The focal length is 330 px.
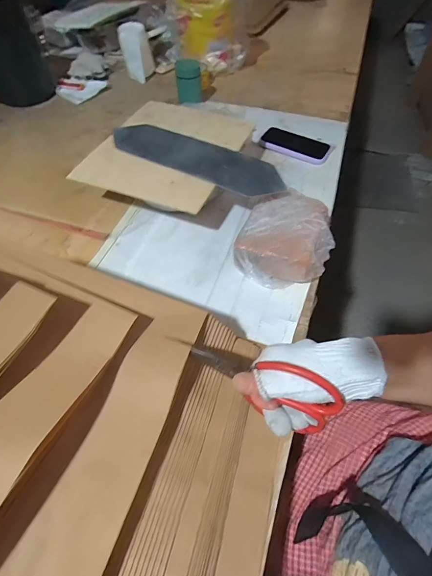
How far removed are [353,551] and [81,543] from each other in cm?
24.5

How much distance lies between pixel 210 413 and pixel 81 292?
0.188 meters

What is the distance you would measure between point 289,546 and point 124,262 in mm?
450

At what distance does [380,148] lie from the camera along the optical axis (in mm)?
2079

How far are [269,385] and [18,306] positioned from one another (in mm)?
239

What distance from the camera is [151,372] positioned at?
320 millimetres

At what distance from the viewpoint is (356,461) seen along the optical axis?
0.411 meters

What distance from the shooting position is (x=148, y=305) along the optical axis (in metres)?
0.371

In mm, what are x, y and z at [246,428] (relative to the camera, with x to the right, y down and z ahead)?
(34, 154, 356)

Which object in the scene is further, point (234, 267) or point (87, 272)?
point (234, 267)

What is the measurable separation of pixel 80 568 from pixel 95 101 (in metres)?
0.960

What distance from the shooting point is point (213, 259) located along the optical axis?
0.535 meters

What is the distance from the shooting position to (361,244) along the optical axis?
139.1cm

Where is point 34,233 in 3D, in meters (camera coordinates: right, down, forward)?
(-0.315, -0.095, 0.569)

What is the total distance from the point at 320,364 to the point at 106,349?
0.201 meters

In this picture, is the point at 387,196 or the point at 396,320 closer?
the point at 396,320

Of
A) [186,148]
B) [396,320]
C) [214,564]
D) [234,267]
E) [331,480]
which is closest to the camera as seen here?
[214,564]

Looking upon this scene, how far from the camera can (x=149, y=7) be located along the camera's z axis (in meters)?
1.125

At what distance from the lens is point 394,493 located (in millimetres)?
312

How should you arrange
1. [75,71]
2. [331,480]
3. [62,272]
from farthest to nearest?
[75,71] > [331,480] > [62,272]

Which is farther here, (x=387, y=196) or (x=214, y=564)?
(x=387, y=196)

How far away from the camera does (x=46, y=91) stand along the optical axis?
2.966ft

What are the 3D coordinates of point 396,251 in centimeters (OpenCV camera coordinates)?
(77.4, -15.8, 139.0)
